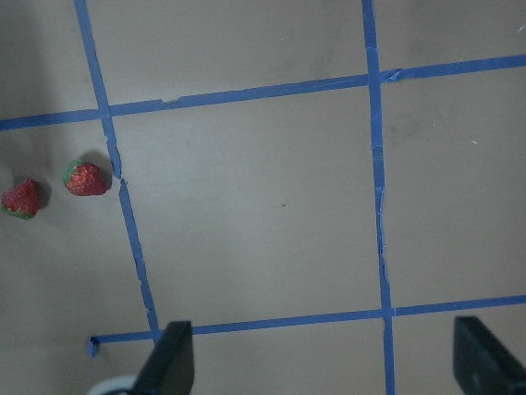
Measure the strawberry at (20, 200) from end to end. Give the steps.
Real size: about 3.1 cm
Edges: (20, 183), (20, 217)
Apparent size = 217 - 183 = 34 px
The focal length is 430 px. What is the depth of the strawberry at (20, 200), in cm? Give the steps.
Distance from the camera = focal length * real size / apparent size = 430 * 3.1 / 34 = 39.2 cm
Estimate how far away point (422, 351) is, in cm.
45.2
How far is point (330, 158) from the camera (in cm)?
39.4
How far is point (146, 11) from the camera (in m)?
0.361
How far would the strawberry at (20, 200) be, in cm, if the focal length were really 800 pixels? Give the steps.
Distance from the camera = focal length * real size / apparent size = 800 * 3.1 / 34 = 72.9 cm
